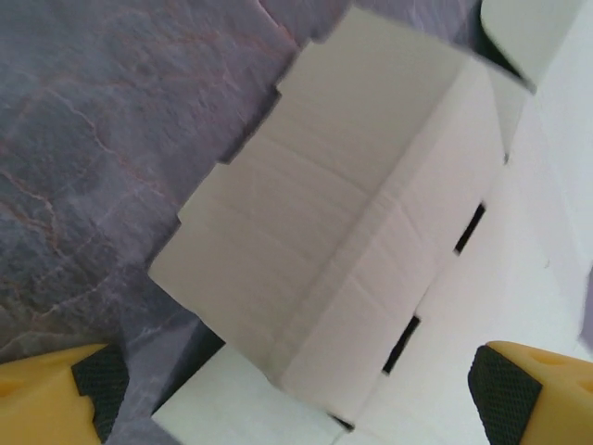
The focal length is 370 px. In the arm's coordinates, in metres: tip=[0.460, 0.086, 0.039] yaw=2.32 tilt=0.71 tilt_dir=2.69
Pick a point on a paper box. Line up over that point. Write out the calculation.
Paper box: at (306, 213)
Going straight down, the gripper lands at: (296, 358)
Offset right in the picture ≈ 0.004 m
Offset up in the picture ≈ 0.038 m
Picture right, in the arm's axes = (cos(yaw), sin(yaw)) = (cos(2.32), sin(2.32)) = (-0.681, 0.732)
Picture up, in the arm's axes = (-sin(yaw), cos(yaw)) = (-0.732, -0.681)
Move = offset right × picture right + offset up × picture up = 0.004 × (-0.681, 0.732) + 0.038 × (-0.732, -0.681) = (-0.031, -0.023) m
Target = tip + move = (0.460, 0.086) + (-0.031, -0.023) = (0.429, 0.063) m
Length of the move = √((-0.031)² + (-0.023)²) = 0.039 m
Already lined up (within 0.02 m)? 0.039 ≥ 0.02, so no
